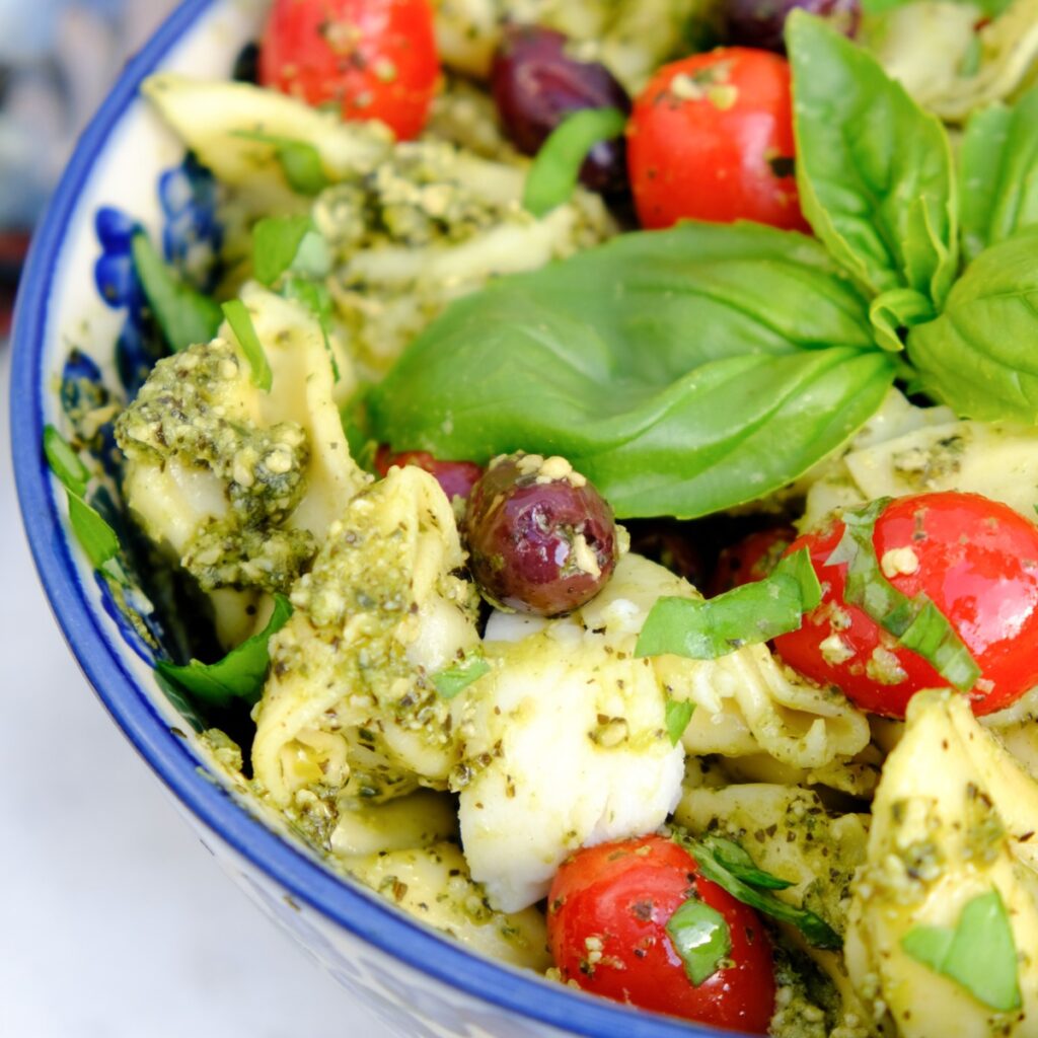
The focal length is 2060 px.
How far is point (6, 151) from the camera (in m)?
0.342
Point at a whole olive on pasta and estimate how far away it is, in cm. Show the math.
Location: (557, 95)
Edge pixels: (505, 31), (624, 189)
Size in pixels = √((624 - 505)² + (189 - 31)²) = 198 px
Real size ≈ 2.6 cm
Depth = focal length · real size / size in pixels = 2060 · 2.6 / 198 = 27.1 cm
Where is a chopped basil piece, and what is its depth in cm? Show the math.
Location: (896, 603)
Edge pixels: (841, 516), (968, 690)
Size in pixels = √((968 - 841)² + (690 - 516)²) = 215 px
Real size ≈ 2.2 cm
Depth = focal length · real size / size in pixels = 2060 · 2.2 / 215 = 21.1 cm
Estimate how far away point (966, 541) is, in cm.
20.7
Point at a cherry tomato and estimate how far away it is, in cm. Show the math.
Location: (640, 944)
Edge pixels: (557, 875), (772, 1006)
Size in pixels = √((772 - 557)² + (1006 - 875)²) = 252 px
Real size ≈ 2.5 cm
Depth = focal length · real size / size in pixels = 2060 · 2.5 / 252 = 20.4 cm
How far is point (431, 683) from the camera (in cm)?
21.0
